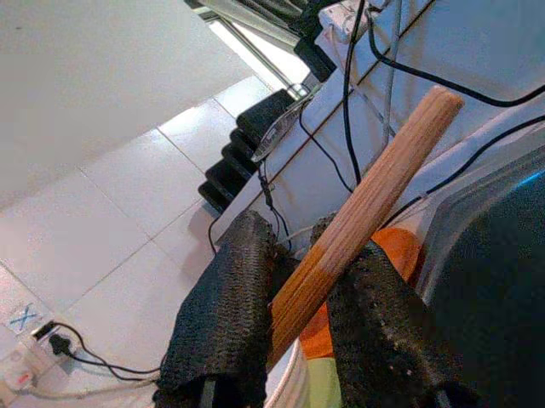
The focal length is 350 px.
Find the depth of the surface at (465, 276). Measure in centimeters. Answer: Looks like 35.0cm.
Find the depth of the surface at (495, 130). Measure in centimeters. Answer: Looks like 42.0cm.
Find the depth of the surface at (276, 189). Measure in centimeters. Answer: Looks like 70.8cm.
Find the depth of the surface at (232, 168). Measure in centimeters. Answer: Looks like 87.7cm.
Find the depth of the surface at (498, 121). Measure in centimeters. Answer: Looks like 41.3cm.
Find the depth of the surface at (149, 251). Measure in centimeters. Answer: Looks like 88.9cm.
